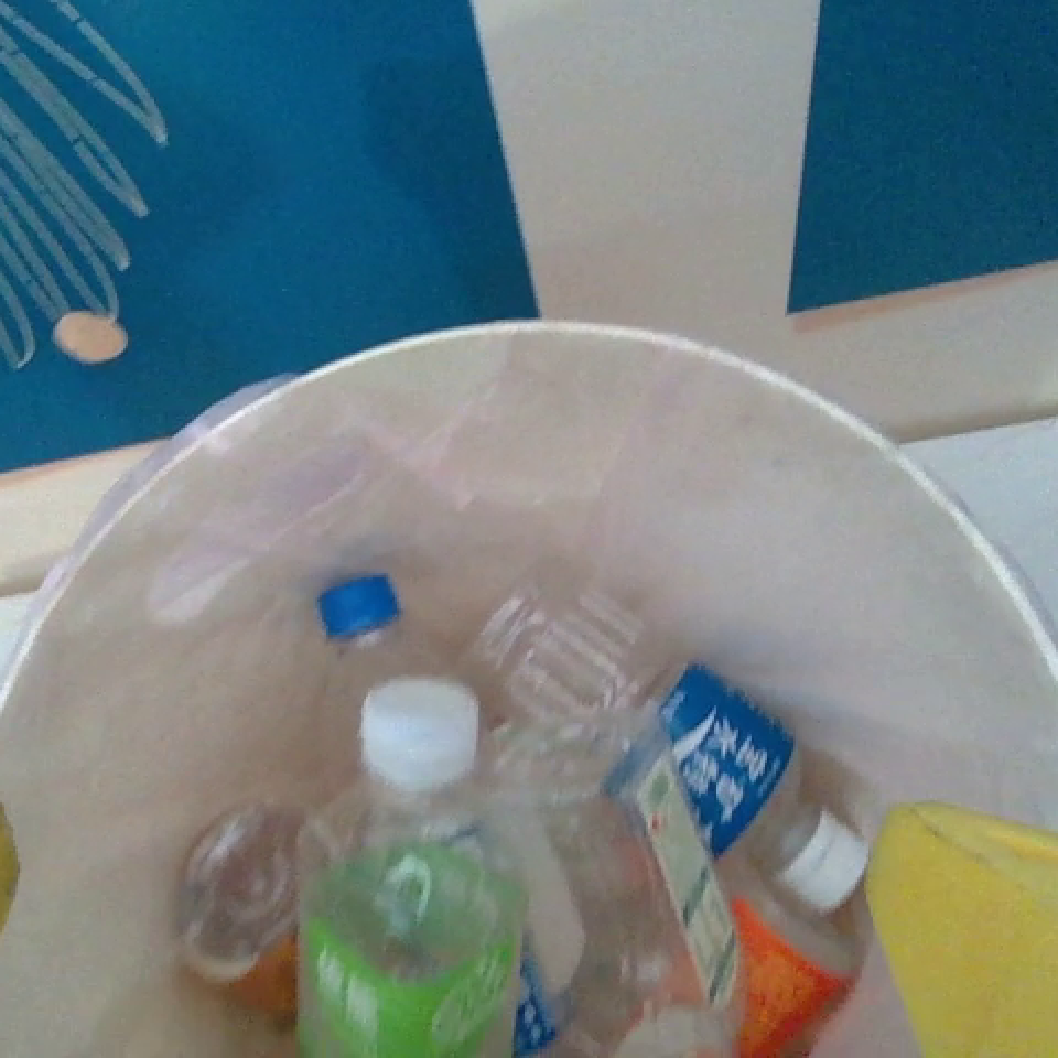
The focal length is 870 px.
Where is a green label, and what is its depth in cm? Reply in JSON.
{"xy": [435, 915], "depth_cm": 23.6}
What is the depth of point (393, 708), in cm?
23.7
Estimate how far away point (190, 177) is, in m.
0.37
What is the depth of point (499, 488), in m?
0.30
